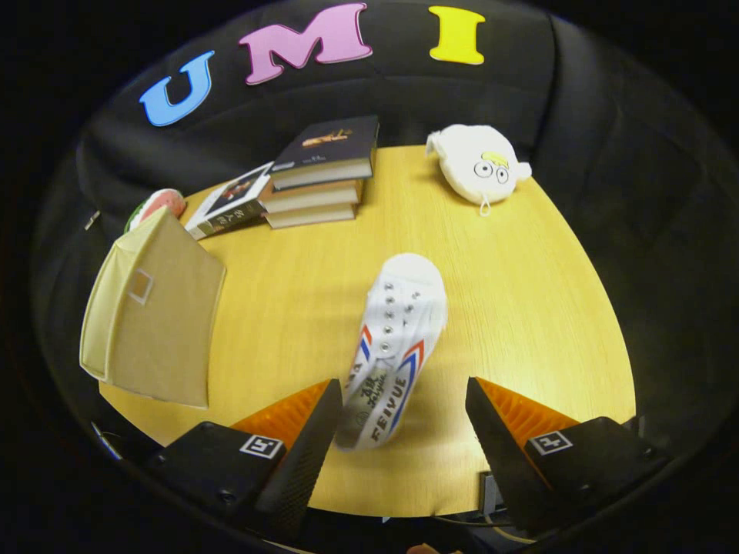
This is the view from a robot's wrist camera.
Query: Seen from the camera, which is farther off, point x=562, y=176 or the shoe located at x=394, y=350? Reply in plain English.
Result: I think point x=562, y=176.
Query: I wonder if point x=302, y=369 is further away from the camera than point x=409, y=385. Yes or no?
Result: Yes
Query: Say the depth of point x=198, y=292. No need to be exact. Reply in plain English.
Result: Roughly 317 millimeters.
Query: Camera-to-point x=340, y=257 range? No need to be exact. Reply in plain English.
Result: Somewhere near 372 millimeters.
Query: distance camera point x=519, y=343
No need to be exact. Reply in plain English.
Result: It's roughly 243 millimeters from the lens.
Query: Give me the depth of point x=596, y=299. No need to be exact. Reply in plain English.
Result: I'd say 243 millimeters.
